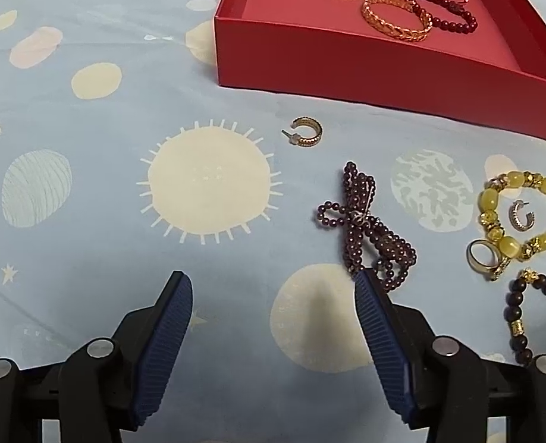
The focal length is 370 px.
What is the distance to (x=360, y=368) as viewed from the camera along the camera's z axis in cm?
14.2

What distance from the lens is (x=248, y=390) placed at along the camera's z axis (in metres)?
0.136

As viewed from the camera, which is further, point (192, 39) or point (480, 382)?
point (192, 39)

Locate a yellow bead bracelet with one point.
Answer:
[526, 216]

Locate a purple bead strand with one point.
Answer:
(366, 228)

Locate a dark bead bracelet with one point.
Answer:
[517, 305]

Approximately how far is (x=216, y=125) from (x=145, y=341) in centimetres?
13.3

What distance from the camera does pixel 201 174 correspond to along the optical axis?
6.93 inches

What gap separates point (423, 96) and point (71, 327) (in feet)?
0.713

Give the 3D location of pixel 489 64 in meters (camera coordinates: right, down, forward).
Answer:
(0.118, -0.081, 0.159)

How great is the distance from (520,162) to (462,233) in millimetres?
78

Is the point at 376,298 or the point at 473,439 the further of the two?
the point at 376,298

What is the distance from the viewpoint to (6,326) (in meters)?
0.133

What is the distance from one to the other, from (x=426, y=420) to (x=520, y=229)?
15.5 centimetres

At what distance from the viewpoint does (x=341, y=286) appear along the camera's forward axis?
15.7 centimetres

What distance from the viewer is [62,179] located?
168 millimetres

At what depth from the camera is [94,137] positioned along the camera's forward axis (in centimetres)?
18.0

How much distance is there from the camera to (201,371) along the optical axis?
5.42 inches

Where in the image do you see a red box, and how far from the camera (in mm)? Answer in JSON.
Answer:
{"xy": [389, 85], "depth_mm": 187}

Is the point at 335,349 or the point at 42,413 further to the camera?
the point at 335,349

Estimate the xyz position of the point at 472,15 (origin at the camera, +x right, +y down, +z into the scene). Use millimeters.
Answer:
(191, -189, 267)
